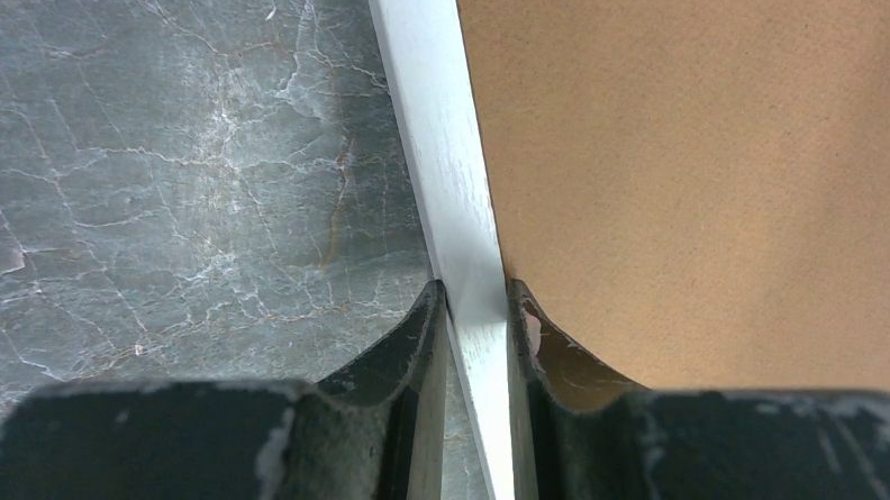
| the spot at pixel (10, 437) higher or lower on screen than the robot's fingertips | lower |
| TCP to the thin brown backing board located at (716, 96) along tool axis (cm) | 4.8 |
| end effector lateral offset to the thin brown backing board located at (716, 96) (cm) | right 7.5 |
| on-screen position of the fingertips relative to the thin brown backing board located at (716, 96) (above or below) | below |
